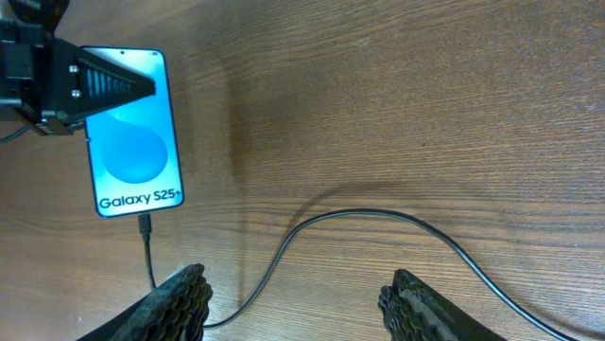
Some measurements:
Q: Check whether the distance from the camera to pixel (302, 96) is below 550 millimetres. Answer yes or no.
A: Yes
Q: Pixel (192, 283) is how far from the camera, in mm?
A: It's about 85 millimetres away.
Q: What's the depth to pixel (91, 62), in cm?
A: The camera is 26.3 centimetres from pixel (91, 62).
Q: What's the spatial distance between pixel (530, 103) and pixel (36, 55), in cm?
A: Approximately 36.4 centimetres.
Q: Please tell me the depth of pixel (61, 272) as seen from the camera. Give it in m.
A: Depth: 0.475 metres.
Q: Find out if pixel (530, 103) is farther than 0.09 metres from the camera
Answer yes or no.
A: Yes
